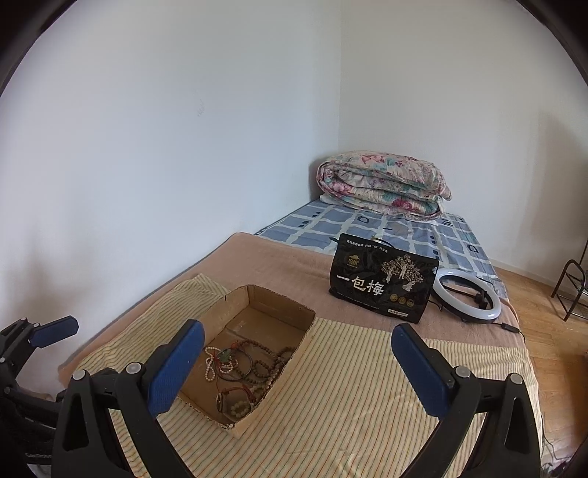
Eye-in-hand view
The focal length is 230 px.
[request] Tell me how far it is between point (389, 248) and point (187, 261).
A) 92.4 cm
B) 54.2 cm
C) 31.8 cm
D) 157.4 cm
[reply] B) 54.2 cm
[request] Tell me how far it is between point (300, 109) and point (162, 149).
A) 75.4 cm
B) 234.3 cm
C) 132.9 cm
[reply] A) 75.4 cm
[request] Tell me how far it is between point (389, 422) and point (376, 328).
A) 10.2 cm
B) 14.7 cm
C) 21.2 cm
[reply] C) 21.2 cm
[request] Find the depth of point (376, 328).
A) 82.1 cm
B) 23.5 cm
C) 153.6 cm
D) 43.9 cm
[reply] D) 43.9 cm
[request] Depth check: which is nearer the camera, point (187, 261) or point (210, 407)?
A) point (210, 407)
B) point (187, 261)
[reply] A) point (210, 407)
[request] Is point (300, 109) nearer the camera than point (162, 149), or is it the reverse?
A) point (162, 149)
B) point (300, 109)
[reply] A) point (162, 149)
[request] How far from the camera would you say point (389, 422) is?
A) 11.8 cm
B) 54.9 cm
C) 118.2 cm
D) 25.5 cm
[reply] D) 25.5 cm
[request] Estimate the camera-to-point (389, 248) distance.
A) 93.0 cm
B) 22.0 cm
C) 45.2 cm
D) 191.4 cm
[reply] C) 45.2 cm
